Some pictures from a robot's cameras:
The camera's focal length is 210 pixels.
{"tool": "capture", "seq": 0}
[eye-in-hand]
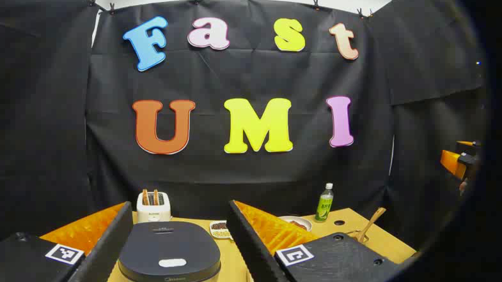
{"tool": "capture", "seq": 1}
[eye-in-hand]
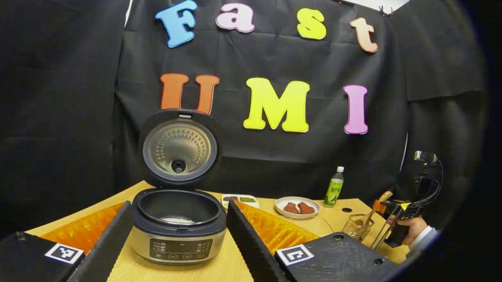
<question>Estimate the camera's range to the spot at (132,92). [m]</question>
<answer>0.925 metres</answer>
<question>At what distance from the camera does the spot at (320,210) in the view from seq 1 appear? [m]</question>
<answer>0.812 metres</answer>
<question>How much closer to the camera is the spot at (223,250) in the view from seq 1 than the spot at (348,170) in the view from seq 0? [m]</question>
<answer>0.589 metres</answer>
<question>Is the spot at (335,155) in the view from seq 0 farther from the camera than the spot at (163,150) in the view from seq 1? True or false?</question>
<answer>True</answer>
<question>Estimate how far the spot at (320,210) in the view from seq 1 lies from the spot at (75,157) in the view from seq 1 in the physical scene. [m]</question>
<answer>1.175 metres</answer>
